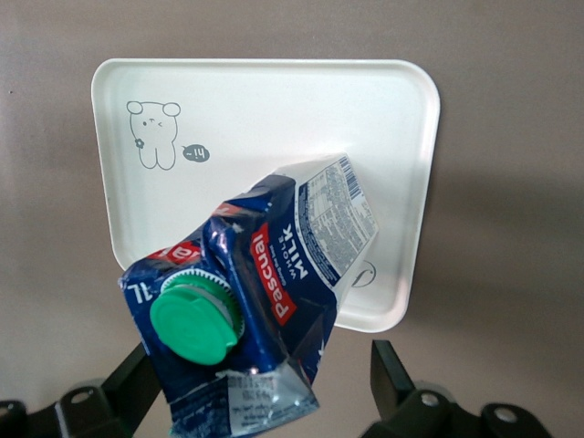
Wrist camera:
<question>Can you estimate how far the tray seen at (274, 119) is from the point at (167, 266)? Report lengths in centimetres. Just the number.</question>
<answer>20.2</answer>
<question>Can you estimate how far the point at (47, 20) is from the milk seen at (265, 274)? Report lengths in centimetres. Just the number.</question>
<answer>37.4</answer>
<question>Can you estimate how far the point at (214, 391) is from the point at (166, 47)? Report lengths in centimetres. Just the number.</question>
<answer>29.2</answer>
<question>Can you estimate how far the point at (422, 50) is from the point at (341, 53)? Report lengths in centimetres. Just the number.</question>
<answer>5.7</answer>
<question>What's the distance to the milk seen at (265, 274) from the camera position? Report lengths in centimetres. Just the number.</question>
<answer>12.7</answer>
